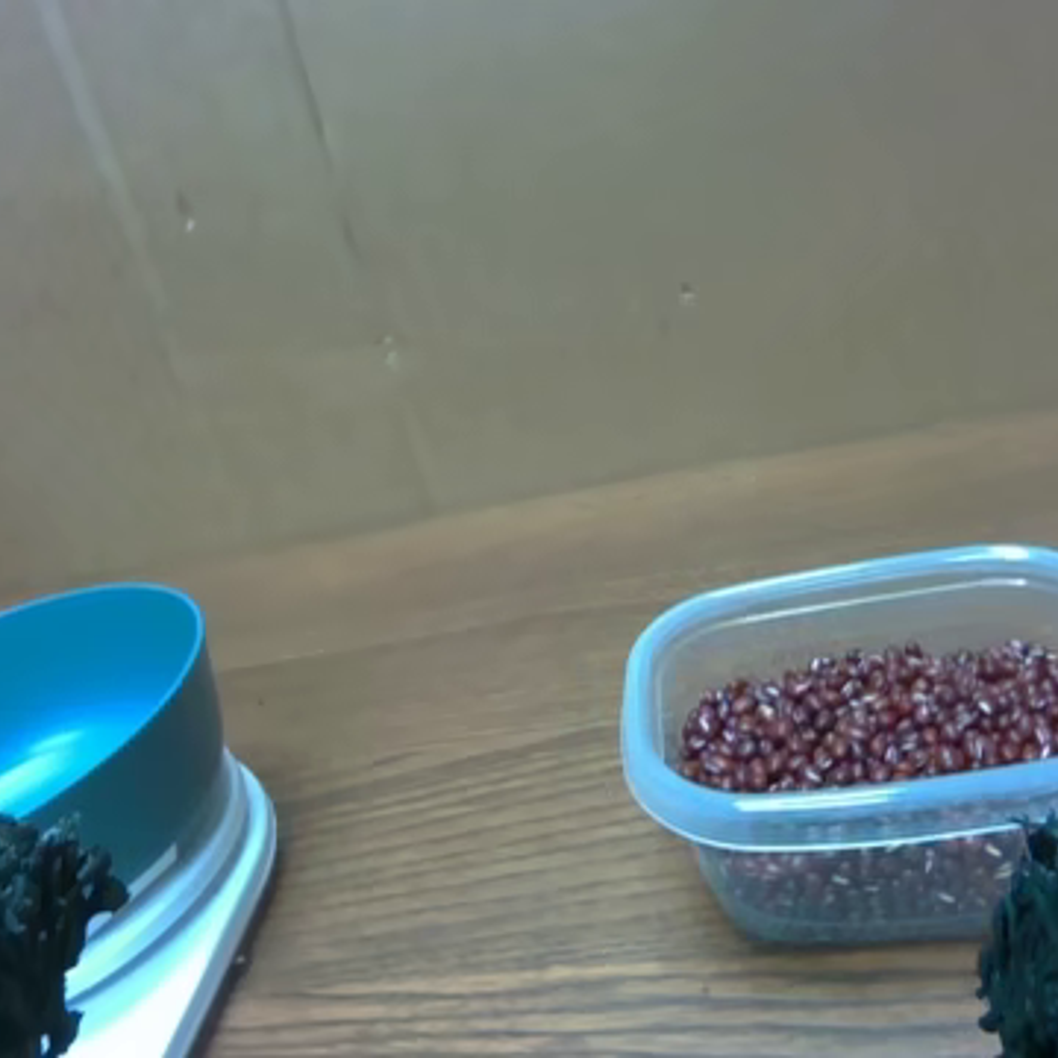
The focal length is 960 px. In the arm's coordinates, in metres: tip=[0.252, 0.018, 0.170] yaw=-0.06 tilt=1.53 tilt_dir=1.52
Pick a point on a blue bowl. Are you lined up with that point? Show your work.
Blue bowl: at (39, 718)
Spot straight below the gripper: below the image
Error right in the image: about -0.253 m
Error up in the image: about 0.250 m
Image right, in the arm's axes = (cos(yaw), sin(yaw)) = (cos(-0.06), sin(-0.06)) = (0.998, -0.060)
Image up, in the arm's axes = (-sin(yaw), cos(yaw)) = (0.060, 0.998)
Move = error right * image right + error up * image up = -0.253 * (0.998, -0.060) + 0.250 * (0.060, 0.998) = (-0.237, 0.265) m
Target = tip + move = (0.252, 0.018) + (-0.237, 0.265) = (0.015, 0.283) m
Length of the move = sqrt((-0.237)^2 + 0.265^2) = 0.356 m
Lined up (within 0.02 m)? 0.356 >= 0.02, so no
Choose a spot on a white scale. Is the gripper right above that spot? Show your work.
White scale: at (151, 974)
Spot straight below the gripper: below the image
Error right in the image: about -0.172 m
Error up in the image: about 0.139 m
Image right, in the arm's axes = (cos(yaw), sin(yaw)) = (cos(-0.06), sin(-0.06)) = (0.998, -0.060)
Image up, in the arm's axes = (-sin(yaw), cos(yaw)) = (0.060, 0.998)
Move = error right * image right + error up * image up = -0.172 * (0.998, -0.060) + 0.139 * (0.060, 0.998) = (-0.163, 0.149) m
Target = tip + move = (0.252, 0.018) + (-0.163, 0.149) = (0.089, 0.167) m
Length of the move = sqrt((-0.163)^2 + 0.149^2) = 0.221 m
Lined up (within 0.02 m)? 0.221 >= 0.02, so no
